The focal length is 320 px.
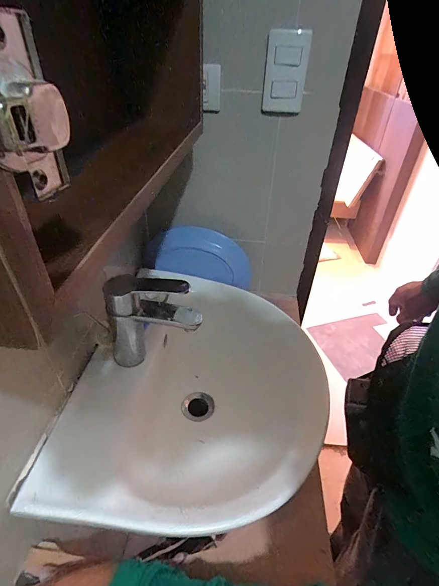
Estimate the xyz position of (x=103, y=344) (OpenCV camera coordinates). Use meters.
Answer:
(-0.189, 0.083, 0.518)

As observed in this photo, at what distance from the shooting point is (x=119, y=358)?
1.732 ft

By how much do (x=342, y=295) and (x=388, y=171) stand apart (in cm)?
84.0

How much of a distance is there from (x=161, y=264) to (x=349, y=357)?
1.301 meters

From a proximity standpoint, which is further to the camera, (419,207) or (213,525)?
(419,207)

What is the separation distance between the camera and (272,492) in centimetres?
39.9

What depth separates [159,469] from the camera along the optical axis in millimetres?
491

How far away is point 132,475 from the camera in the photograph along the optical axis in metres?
0.457

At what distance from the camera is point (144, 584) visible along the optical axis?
32.0 cm

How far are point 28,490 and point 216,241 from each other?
535 mm

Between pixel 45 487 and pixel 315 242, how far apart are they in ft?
2.188

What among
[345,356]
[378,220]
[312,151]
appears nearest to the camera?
[312,151]

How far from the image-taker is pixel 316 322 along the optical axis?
222.4 cm

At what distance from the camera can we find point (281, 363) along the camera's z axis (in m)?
0.620

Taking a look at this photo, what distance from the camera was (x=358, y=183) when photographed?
212.6 cm

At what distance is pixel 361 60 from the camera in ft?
1.710

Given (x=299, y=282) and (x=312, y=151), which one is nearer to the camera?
(x=312, y=151)

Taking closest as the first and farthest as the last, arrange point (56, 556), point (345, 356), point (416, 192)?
point (56, 556) < point (345, 356) < point (416, 192)

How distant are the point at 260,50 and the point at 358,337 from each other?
5.009 feet

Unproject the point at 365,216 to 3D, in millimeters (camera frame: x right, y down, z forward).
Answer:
(1024, -534, 2225)

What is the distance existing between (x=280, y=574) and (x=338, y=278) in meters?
2.085

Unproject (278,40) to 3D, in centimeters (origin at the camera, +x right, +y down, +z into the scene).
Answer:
(9.4, -40.3, 50.7)

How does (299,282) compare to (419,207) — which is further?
(419,207)
